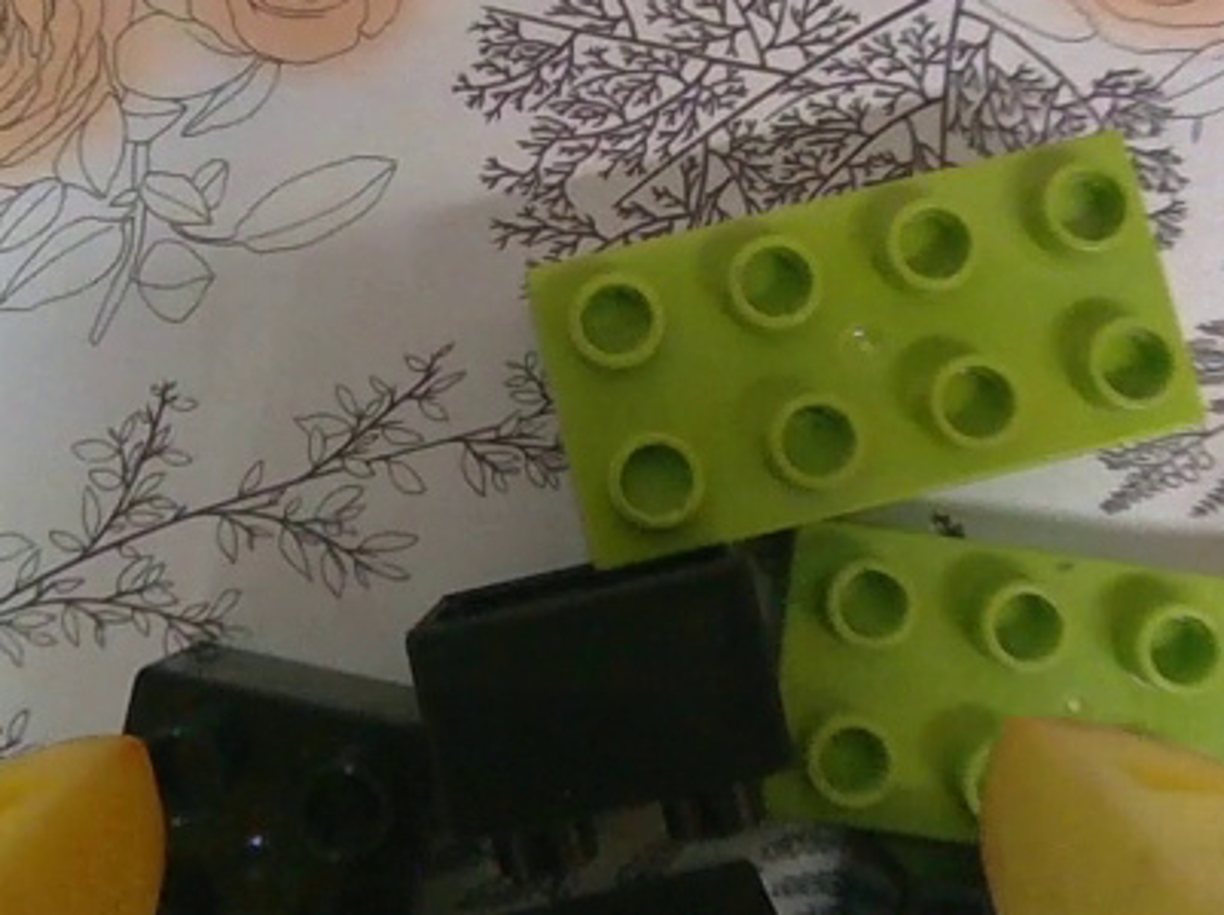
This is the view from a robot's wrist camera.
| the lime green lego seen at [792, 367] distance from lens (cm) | 11.8 |
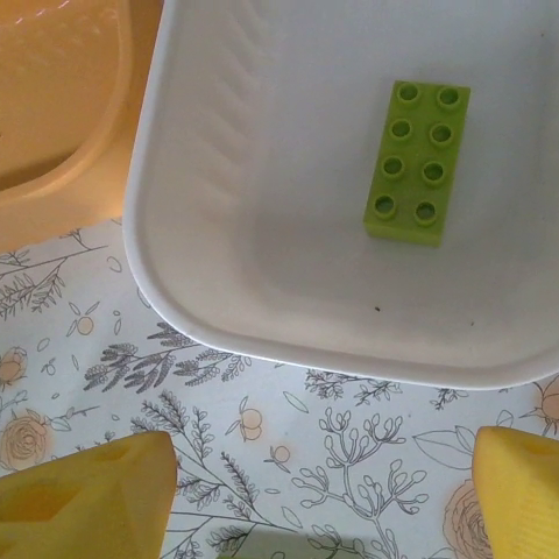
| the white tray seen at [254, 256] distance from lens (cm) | 21.1 |
